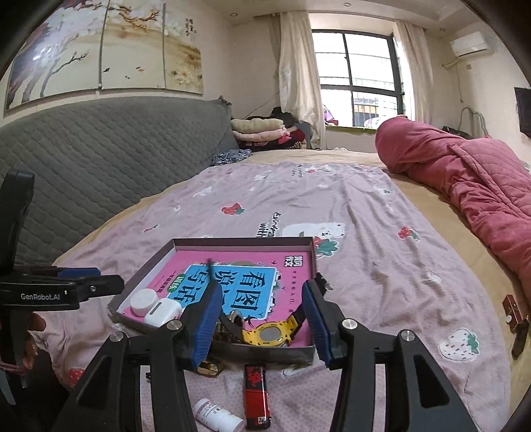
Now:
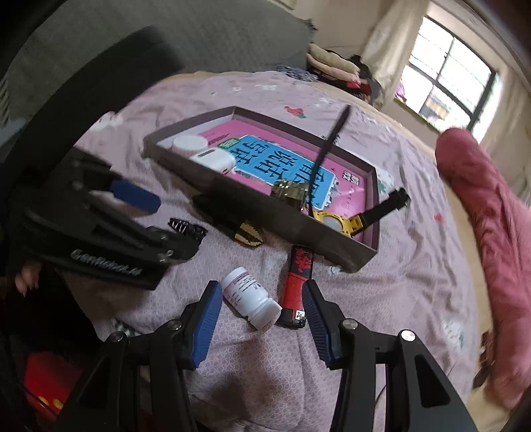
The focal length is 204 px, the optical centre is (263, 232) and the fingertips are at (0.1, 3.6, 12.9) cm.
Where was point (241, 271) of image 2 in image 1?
[203, 402]
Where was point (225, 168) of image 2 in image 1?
[174, 316]
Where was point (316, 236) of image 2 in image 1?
[263, 352]
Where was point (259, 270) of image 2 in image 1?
[225, 392]
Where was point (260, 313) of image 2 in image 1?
[224, 428]
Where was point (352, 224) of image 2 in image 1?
[289, 325]
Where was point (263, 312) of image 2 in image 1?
[226, 428]
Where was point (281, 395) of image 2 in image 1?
out of view
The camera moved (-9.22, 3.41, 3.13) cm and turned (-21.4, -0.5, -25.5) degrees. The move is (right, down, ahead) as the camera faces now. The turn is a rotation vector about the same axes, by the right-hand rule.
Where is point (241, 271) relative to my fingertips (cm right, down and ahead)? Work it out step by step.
Same point in image 1: (203, 402)
Lens distortion: too large to triangulate
Estimated depth ≈ 15.1 cm
Right of the camera = (x − centre x) × depth / focal length = (241 − 263) × 15.1 / 204 = -1.6 cm
Down from the camera = (y − centre y) × depth / focal length = (271 − 232) × 15.1 / 204 = 2.9 cm
From the fingertips = (right, down, depth) − fingertips = (-1.6, 2.9, 15.1) − (0.1, 3.6, 12.9) = (-1.7, -0.7, 2.2) cm
Would closing now pinch that exact spot? no
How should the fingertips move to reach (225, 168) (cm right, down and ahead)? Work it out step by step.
Same point in image 1: (174, 316)
Lens distortion: too large to triangulate
Estimated depth ≈ 22.7 cm
Right of the camera ≈ -4.4 cm
Down from the camera ≈ -7.5 cm
From the fingertips = (right, down, depth) − fingertips = (-4.4, -7.5, 22.7) − (0.1, 3.6, 12.9) = (-4.5, -11.1, 9.8) cm
Would closing now pinch that exact spot? no
